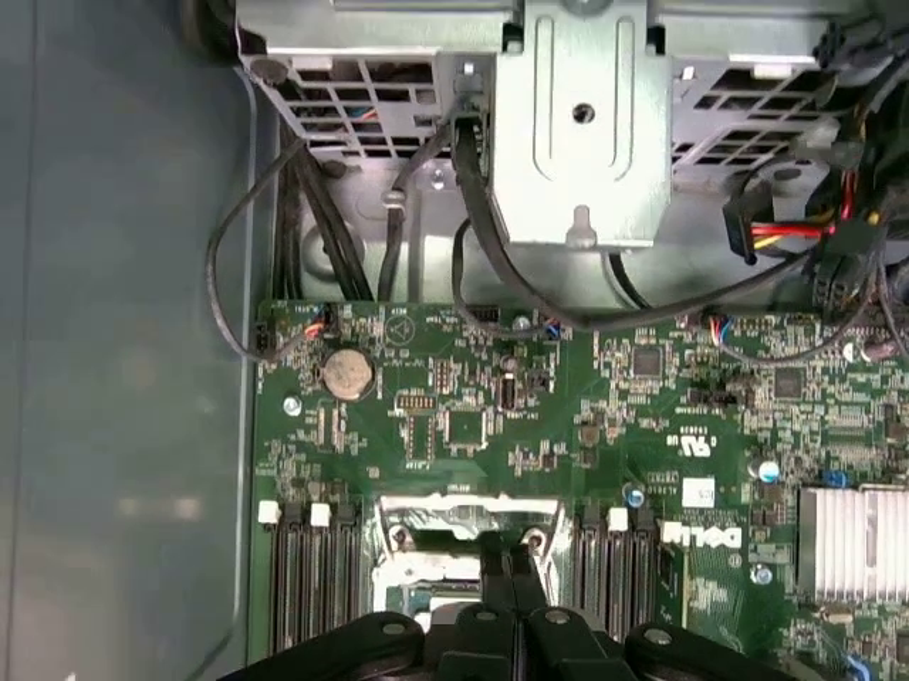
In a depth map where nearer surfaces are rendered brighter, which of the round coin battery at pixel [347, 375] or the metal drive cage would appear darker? the round coin battery
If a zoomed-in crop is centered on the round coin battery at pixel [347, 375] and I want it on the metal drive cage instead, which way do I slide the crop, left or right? right
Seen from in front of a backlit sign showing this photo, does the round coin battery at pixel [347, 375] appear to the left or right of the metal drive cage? left
